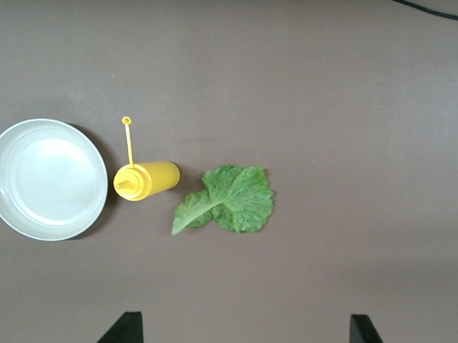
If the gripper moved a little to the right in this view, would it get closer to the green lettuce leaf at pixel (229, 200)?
No.
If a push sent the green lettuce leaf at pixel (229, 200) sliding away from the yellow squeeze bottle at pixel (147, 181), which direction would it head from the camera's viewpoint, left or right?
Right.
